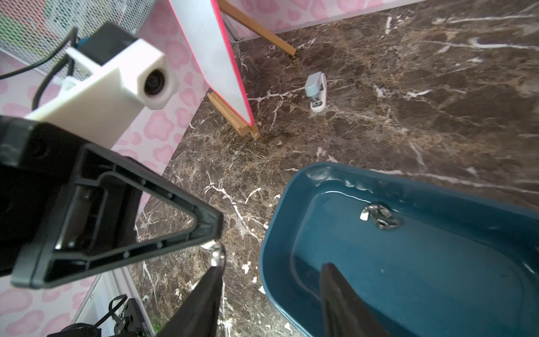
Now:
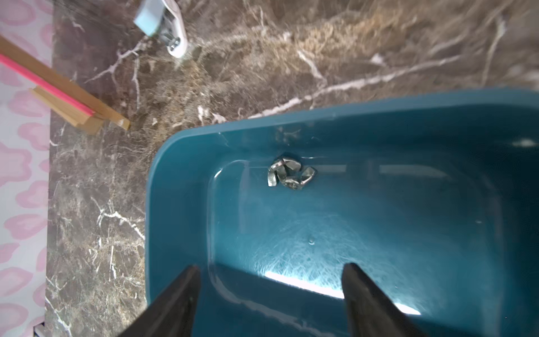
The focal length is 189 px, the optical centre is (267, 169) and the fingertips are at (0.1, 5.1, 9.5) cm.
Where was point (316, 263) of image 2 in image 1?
[381, 286]
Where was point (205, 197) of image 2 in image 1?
[307, 207]
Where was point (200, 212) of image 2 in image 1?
[301, 215]
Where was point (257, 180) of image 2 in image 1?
[353, 211]
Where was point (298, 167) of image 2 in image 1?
[388, 215]
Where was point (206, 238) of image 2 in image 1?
[296, 235]
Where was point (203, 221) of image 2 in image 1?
[297, 222]
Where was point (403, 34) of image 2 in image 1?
[497, 162]
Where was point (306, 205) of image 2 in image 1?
[387, 243]
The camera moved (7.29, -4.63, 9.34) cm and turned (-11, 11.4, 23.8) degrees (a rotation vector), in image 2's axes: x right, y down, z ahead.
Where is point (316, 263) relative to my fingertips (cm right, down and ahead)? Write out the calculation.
Same point in image 1: (381, 286)
Lens distortion: small
With the camera's turn undone = (381, 286) rotated by (11, -11.4, -23.8) degrees = (353, 194)
Shift in y = 194 - 263 = -69 px
Pixels from centre = 194 - 169 = 25 px
Depth = (focal length · move down - pixels from centre · move ahead) / shift = (189 · (-4.63) - 25 · 9.34) / (-69) = (-875.07 - 233.5) / (-69) = -1108.57 / (-69) = 16.1 cm
Right of the camera ≈ 4.2 cm
Down from the camera ≈ 7.5 cm
Offset = (right, down, depth) - fingertips = (4.2, 7.5, 16.1) - (0.1, 5.1, 9.5) = (4.1, 2.4, 6.6) cm
Would closing now pinch that exact spot? no
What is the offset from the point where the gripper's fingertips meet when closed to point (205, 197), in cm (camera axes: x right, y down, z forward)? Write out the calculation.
Same point in image 1: (307, 207)
Lens distortion: small
With the camera's turn undone = (307, 207) rotated by (11, -11.4, -23.8) degrees = (274, 160)
Shift in x = 274 - 205 = 69 px
Pixels from centre = 274 - 267 = 7 px
Depth = (focal length · move right - pixels from centre · move ahead) / shift = (189 · 7.29 - 7 · 9.34) / 69 = (1377.81 - 65.38) / 69 = 1312.43 / 69 = 19.0 cm
Right of the camera ≈ -6.2 cm
Down from the camera ≈ 2.6 cm
Offset = (right, down, depth) - fingertips = (-6.2, 2.6, 19.0) - (0.1, 5.1, 9.5) = (-6.3, -2.5, 9.5) cm
Would closing now pinch that exact spot? no
